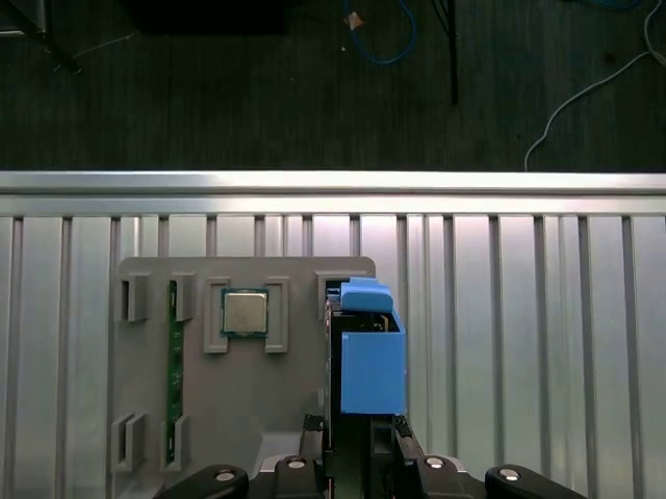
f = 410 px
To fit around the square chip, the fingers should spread 0.034 metres.
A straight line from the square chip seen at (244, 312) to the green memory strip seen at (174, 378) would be 0.071 metres long.
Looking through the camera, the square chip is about 0.315 metres away.
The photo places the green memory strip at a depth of 0.307 metres.
